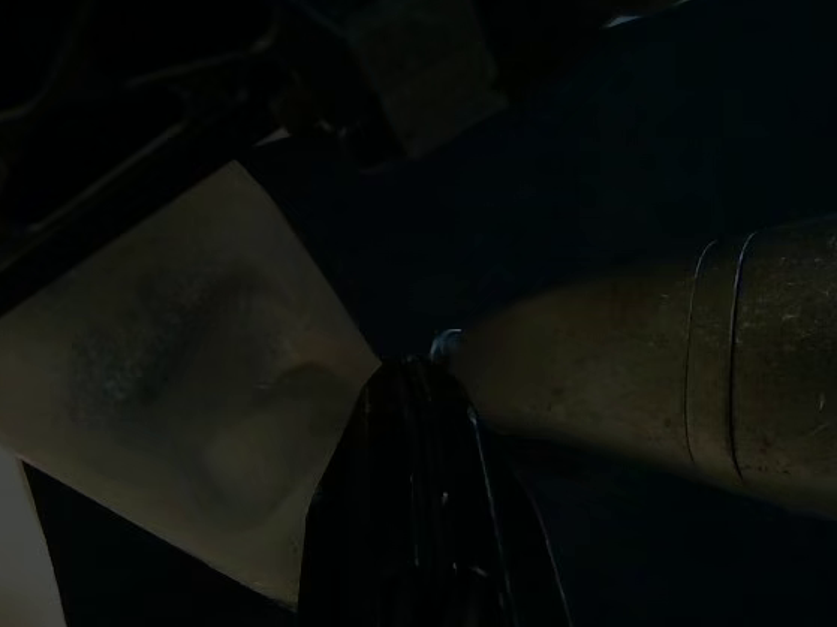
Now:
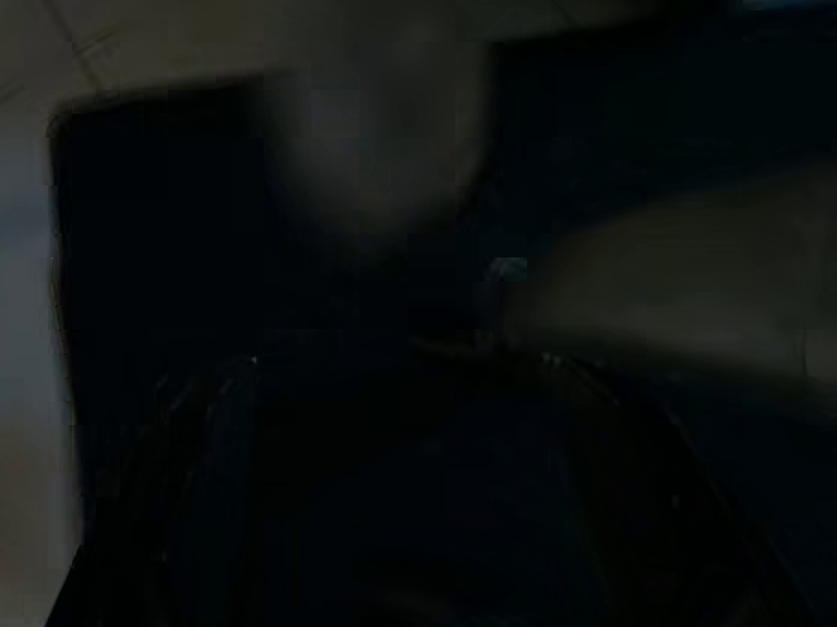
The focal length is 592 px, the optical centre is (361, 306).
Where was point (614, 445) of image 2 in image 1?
on the gripper
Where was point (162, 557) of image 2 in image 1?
on the gripper
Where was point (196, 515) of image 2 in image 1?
on the gripper
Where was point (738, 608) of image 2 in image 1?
on the gripper
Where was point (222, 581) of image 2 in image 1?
on the gripper
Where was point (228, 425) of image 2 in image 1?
on the gripper
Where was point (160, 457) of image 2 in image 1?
on the gripper
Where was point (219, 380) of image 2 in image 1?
on the gripper
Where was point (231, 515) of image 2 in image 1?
on the gripper
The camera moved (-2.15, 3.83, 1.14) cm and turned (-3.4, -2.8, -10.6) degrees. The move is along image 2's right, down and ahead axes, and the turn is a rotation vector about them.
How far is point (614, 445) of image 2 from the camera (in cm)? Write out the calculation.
Match in image 1: it moves with the camera, so can't triangulate
Depth: about 8.3 cm
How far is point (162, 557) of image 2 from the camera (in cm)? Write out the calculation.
Match in image 1: it moves with the camera, so can't triangulate
Depth: about 6.8 cm
